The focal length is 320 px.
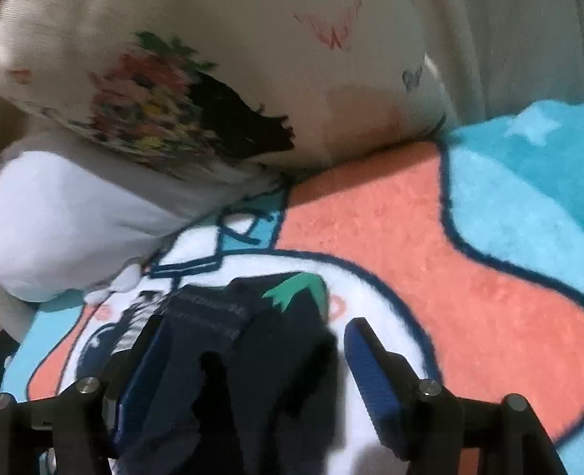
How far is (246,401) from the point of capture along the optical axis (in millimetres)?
128

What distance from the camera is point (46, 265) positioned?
0.274 m

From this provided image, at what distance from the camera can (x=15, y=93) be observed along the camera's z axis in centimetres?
17.9

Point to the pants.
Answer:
[250,387]

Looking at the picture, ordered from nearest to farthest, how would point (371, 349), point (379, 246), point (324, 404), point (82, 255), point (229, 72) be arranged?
1. point (371, 349)
2. point (324, 404)
3. point (229, 72)
4. point (379, 246)
5. point (82, 255)

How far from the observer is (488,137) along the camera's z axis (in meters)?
0.213

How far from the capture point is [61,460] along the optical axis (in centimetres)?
4.2

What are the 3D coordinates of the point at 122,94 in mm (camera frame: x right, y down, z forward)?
(-114, -98, 182)

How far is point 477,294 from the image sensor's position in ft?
0.507

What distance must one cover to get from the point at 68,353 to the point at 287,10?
1.246ft

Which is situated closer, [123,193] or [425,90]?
[425,90]

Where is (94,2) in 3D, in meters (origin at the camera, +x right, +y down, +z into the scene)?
(-0.109, -0.137, 0.122)

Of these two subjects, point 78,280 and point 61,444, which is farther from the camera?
point 78,280

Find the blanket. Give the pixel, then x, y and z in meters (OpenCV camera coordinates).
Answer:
(523, 242), at (0.139, 0.003, 0.156)

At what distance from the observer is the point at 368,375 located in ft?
0.296

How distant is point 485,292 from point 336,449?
11.2 cm

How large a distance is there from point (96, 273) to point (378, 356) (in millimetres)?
316

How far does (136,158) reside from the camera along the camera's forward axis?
0.873 ft

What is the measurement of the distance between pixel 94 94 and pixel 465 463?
30.9cm
